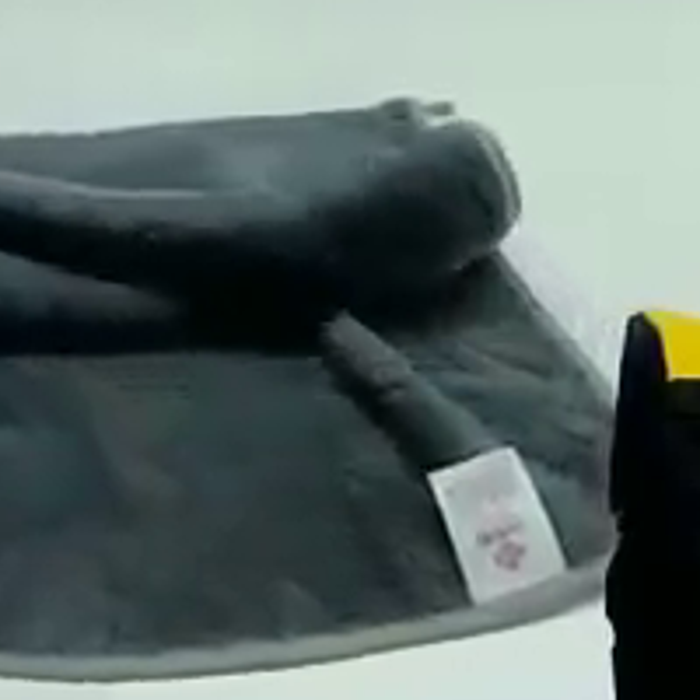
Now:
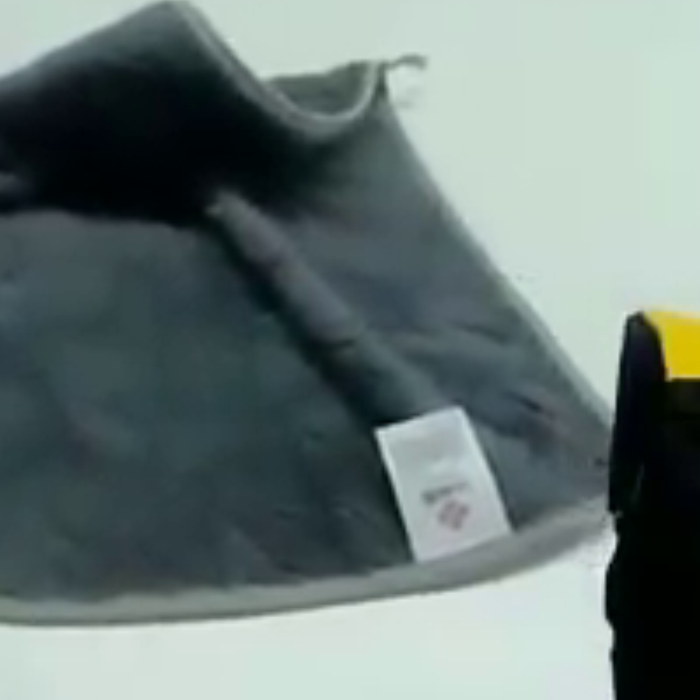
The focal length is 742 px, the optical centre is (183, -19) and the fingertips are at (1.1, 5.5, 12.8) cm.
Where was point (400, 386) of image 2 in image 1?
[450, 427]
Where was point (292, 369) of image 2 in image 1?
[339, 413]
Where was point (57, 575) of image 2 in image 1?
[104, 630]
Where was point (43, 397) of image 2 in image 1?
[83, 445]
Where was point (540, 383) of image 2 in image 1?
[587, 416]
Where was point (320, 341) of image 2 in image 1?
[367, 384]
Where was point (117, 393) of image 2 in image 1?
[158, 440]
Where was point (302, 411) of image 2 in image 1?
[350, 455]
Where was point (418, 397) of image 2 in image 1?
[468, 437]
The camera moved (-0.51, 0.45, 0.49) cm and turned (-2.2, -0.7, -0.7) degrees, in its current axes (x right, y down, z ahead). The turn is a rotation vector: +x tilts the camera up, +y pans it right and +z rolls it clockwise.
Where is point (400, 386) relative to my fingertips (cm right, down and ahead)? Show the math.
Match in image 1: (450, 427)
Lens distortion: too large to triangulate
Estimated depth ≈ 22.4 cm
Right of the camera ≈ 7.6 cm
Down from the camera ≈ 14.2 cm
Offset = (right, down, depth) − fingertips = (7.6, 14.2, 22.4) − (1.1, 5.5, 12.8) = (6.5, 8.7, 9.6) cm
Would closing now pinch that exact spot? no
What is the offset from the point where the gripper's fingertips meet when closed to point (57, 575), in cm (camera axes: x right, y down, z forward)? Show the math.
Match in image 1: (104, 630)
Lens distortion: too large to triangulate
Estimated depth ≈ 17.0 cm
Right of the camera ≈ -3.9 cm
Down from the camera ≈ 18.2 cm
Offset = (right, down, depth) − fingertips = (-3.9, 18.2, 17.0) − (1.1, 5.5, 12.8) = (-5.0, 12.7, 4.2) cm
Would closing now pinch that exact spot? no
